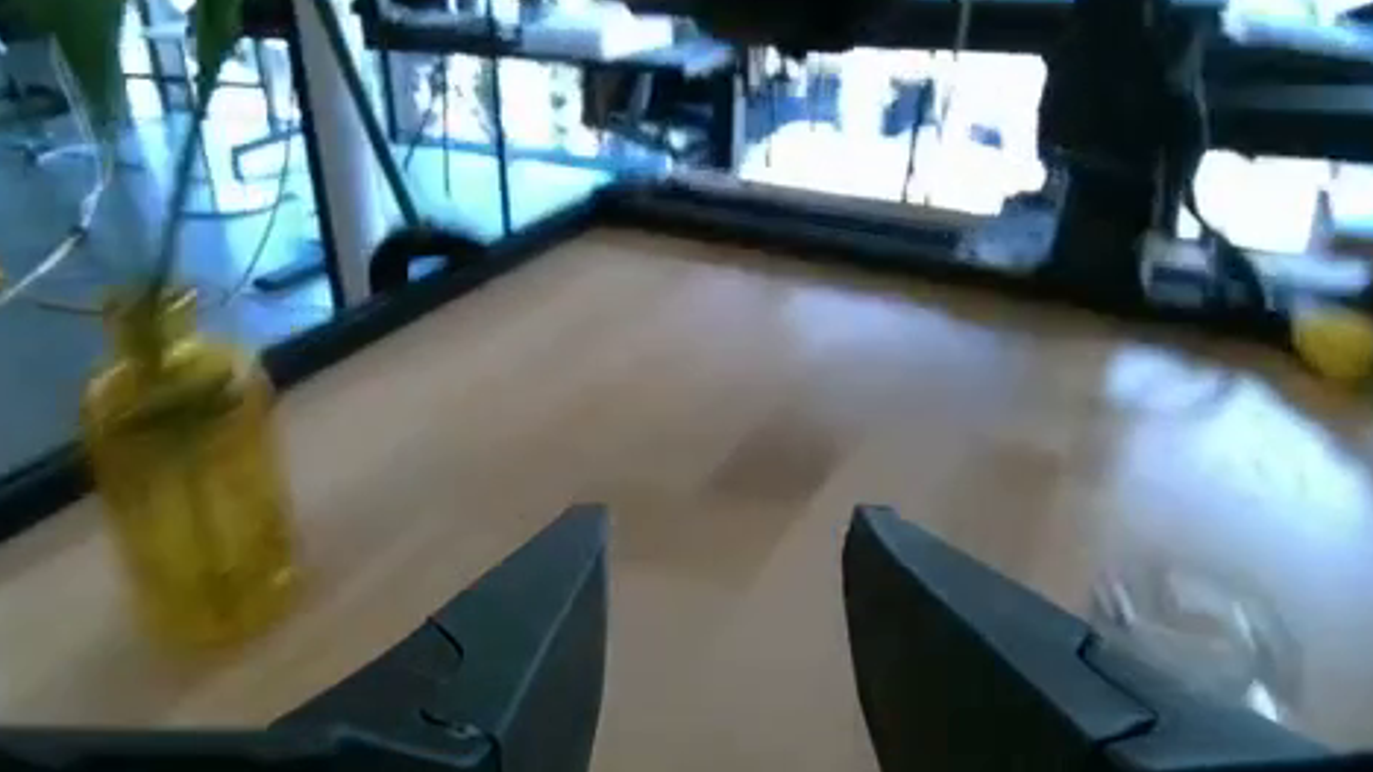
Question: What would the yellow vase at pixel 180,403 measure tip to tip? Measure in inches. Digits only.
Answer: 5.2

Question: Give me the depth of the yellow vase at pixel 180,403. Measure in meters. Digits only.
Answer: 0.332

